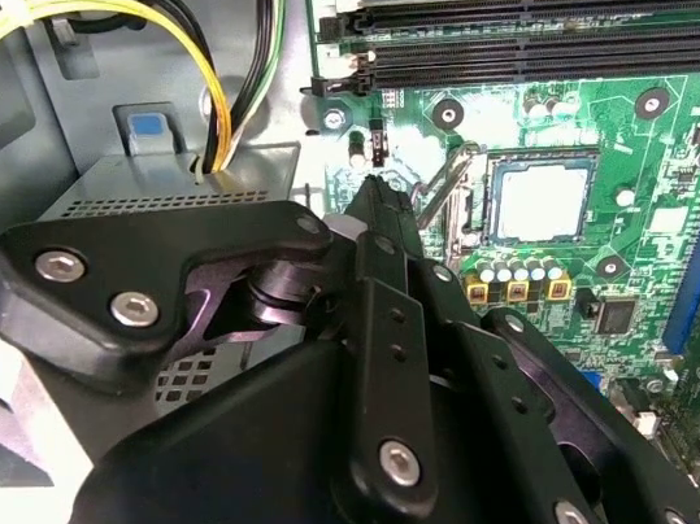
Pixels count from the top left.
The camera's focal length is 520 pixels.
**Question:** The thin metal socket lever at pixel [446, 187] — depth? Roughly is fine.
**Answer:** 21 centimeters

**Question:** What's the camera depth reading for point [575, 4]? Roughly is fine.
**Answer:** 17 centimeters

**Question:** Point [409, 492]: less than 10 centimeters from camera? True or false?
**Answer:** true

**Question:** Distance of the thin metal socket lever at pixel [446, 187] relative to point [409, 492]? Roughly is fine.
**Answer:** 16 centimeters

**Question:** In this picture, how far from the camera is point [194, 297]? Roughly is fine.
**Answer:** 9 centimeters

